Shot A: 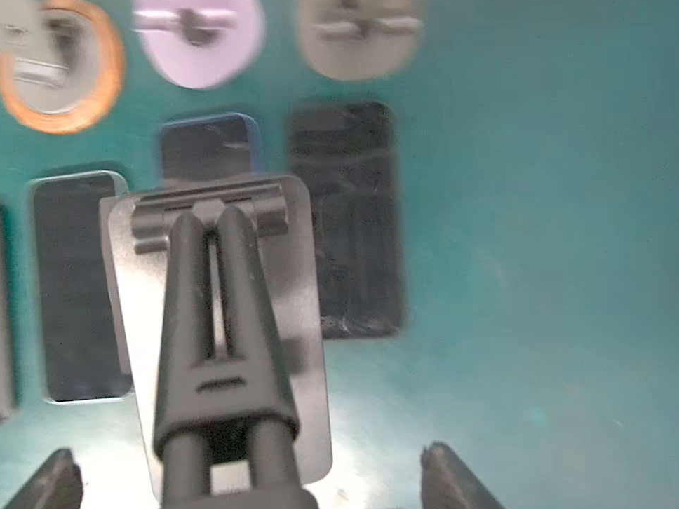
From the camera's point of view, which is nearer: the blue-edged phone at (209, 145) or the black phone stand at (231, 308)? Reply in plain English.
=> The black phone stand is closer.
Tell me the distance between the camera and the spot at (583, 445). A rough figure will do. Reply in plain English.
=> That's 350mm.
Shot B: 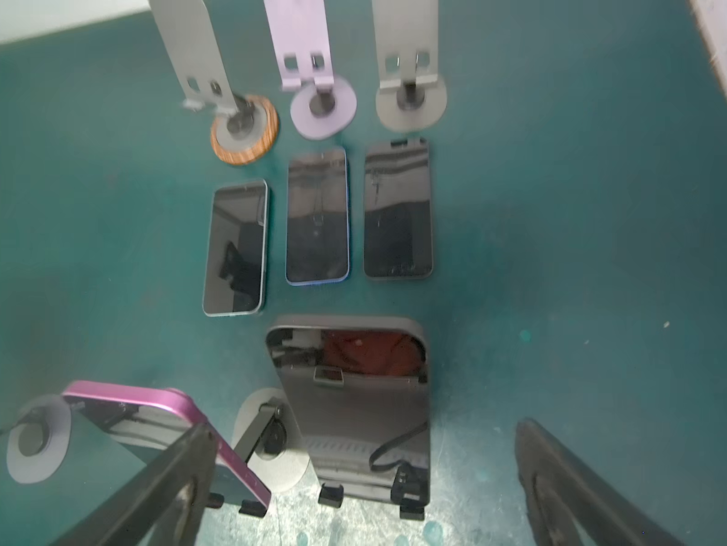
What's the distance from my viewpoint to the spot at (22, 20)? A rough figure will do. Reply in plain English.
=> It's 536mm away.
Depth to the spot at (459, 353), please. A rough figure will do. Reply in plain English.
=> 283mm or so.
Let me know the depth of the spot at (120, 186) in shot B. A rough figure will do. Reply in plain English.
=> About 412mm from the camera.
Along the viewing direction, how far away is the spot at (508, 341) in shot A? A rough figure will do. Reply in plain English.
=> Around 343mm.
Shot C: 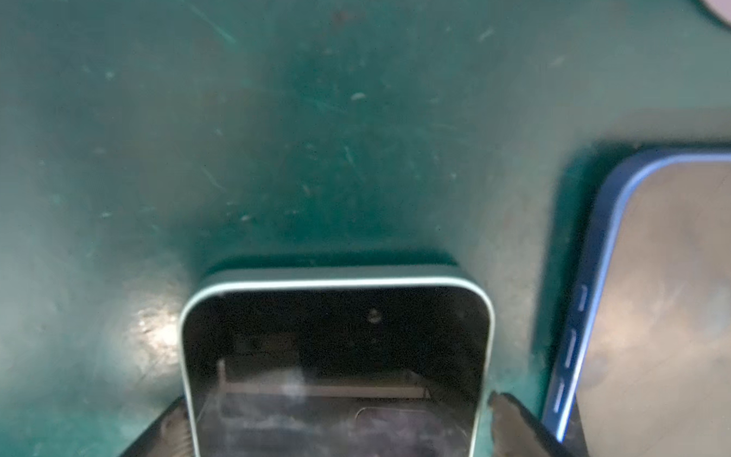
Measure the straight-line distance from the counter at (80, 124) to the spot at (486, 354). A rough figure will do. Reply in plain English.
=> That's roughly 94mm.
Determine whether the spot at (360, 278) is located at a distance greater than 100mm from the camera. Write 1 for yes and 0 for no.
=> 0
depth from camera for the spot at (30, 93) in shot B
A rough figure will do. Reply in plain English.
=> Depth: 503mm.
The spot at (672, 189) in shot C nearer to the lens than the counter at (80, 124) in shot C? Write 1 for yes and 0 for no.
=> 0
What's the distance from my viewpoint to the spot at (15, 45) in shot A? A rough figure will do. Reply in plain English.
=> About 242mm.
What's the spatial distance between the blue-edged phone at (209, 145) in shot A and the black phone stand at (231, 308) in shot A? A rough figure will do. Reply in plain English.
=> roughly 244mm
